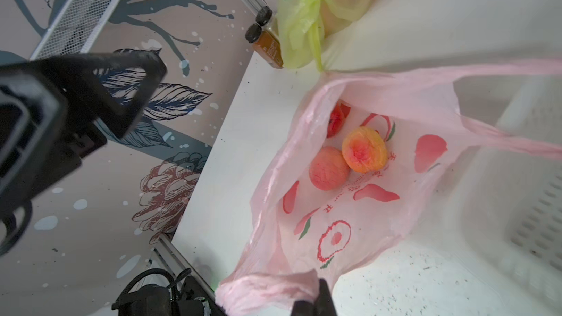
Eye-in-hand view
What width must the gripper clear to close on the peach at pixel x=363, y=147? Answer in cm.

6.2 centimetres

